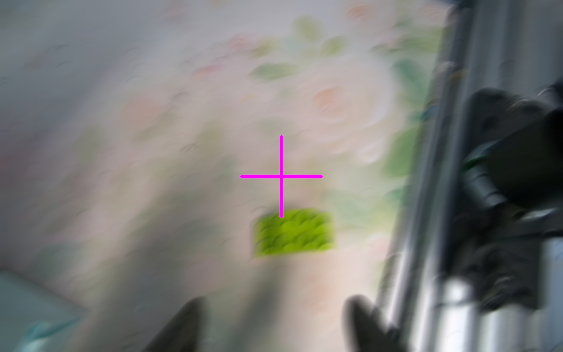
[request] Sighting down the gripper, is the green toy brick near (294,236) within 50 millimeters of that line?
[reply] yes
